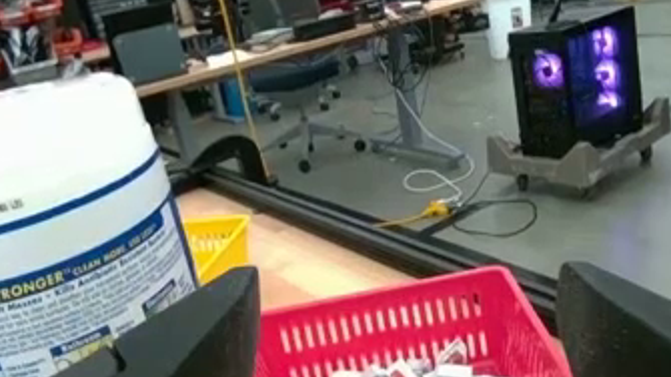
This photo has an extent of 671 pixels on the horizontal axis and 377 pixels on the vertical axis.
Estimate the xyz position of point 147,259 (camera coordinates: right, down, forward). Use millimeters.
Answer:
(-57, 22, 198)

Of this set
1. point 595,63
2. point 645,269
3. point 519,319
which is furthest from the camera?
point 595,63

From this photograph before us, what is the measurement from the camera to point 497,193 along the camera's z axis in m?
2.46

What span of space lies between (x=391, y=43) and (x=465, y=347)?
2.65m

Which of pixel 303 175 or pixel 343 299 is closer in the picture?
pixel 343 299

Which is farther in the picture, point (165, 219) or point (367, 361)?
point (367, 361)

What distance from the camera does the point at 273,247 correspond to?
1.953ft

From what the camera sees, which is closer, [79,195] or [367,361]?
[79,195]

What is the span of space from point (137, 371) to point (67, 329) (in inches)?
5.20

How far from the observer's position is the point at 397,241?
1.701 ft

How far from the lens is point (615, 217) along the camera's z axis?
6.897 ft

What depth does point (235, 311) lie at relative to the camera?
0.292ft

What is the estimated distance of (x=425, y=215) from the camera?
2379mm

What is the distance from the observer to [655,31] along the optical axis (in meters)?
4.04

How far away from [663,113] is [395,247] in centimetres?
231.1

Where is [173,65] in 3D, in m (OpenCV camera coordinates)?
(-0.532, -0.405, 2.126)

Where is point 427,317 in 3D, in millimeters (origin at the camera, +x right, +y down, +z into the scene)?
(53, 74, 371)

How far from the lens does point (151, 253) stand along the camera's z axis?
199 mm

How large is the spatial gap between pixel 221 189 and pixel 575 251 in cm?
149.0

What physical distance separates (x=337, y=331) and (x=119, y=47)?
73.36 inches

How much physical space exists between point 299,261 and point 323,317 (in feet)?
0.59

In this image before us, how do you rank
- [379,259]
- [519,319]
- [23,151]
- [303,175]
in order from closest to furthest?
[23,151]
[519,319]
[379,259]
[303,175]

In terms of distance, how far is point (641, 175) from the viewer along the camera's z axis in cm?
237.2
